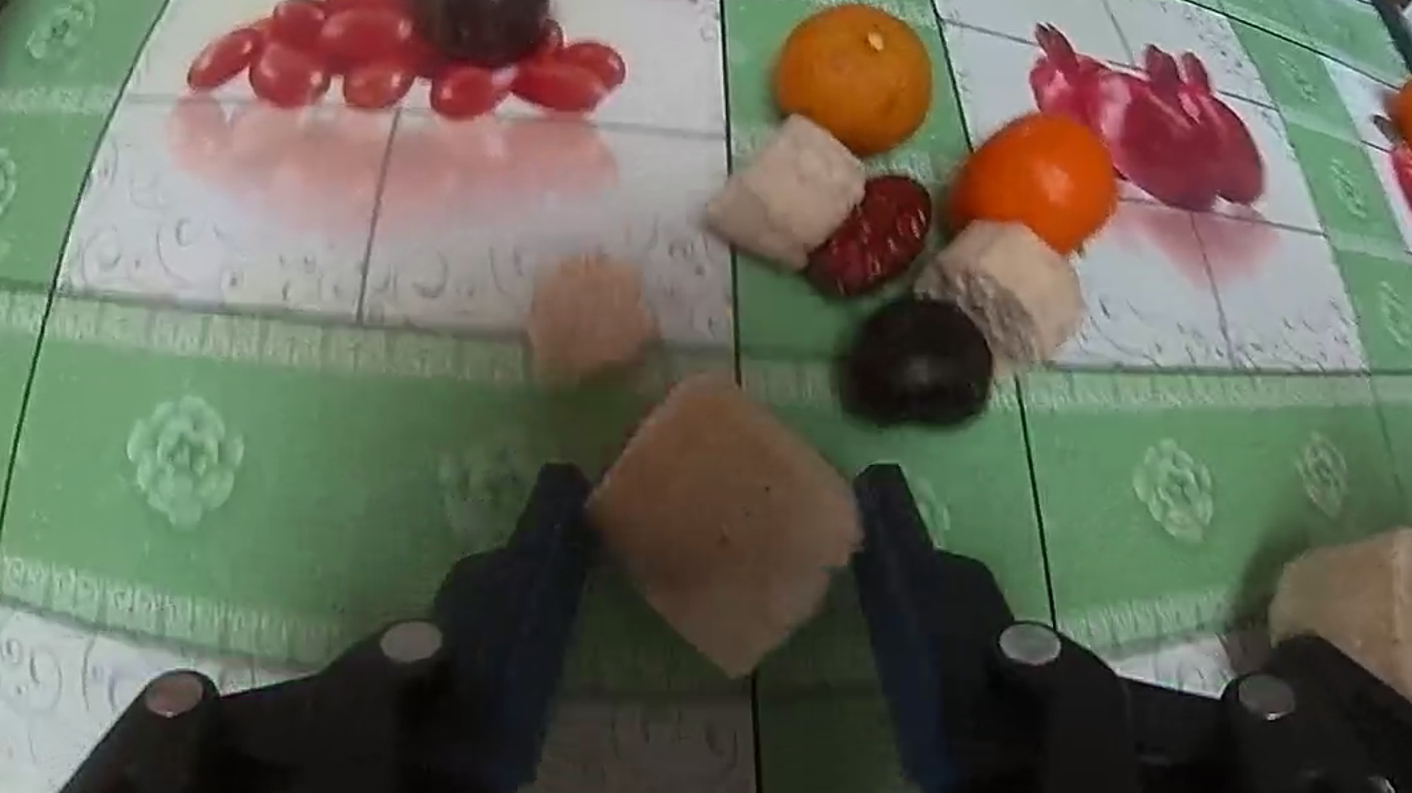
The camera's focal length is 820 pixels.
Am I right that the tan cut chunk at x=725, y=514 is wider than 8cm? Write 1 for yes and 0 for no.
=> 0
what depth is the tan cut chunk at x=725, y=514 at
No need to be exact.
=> 11cm
